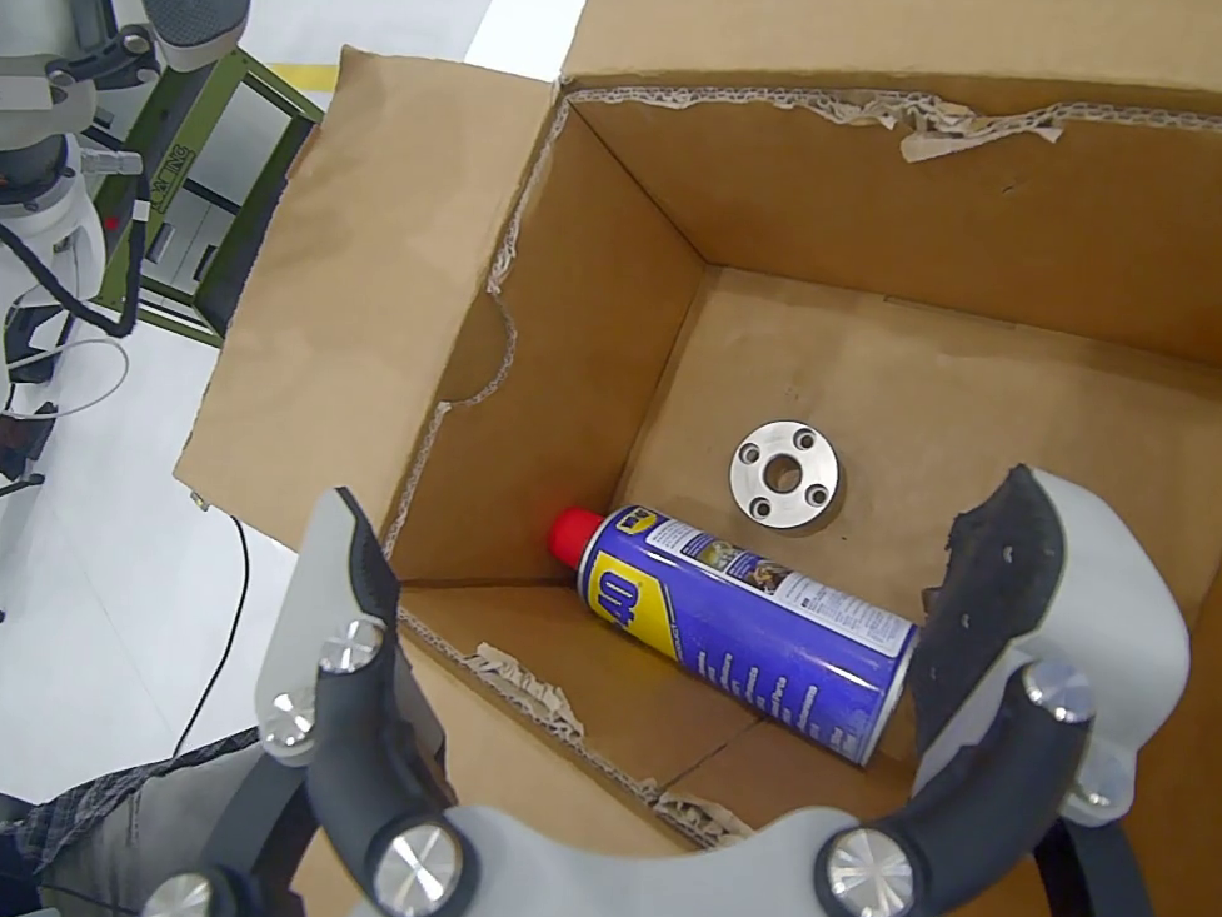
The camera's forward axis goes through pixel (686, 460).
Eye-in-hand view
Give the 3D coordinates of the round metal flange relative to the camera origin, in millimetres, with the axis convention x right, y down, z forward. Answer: (61, 6, 321)
